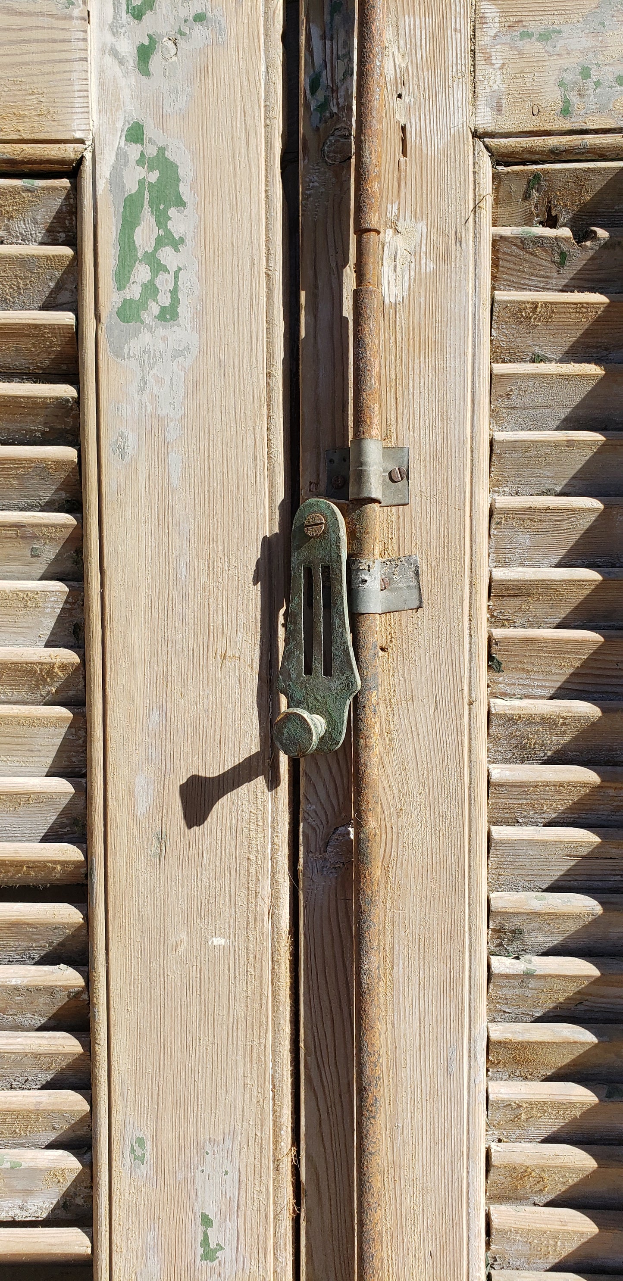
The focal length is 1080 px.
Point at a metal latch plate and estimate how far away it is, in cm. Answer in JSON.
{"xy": [389, 484], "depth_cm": 58.7}
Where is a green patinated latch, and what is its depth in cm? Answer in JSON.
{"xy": [315, 637], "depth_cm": 56.3}
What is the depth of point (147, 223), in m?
0.584
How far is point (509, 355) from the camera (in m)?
0.602
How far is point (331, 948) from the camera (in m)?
0.596
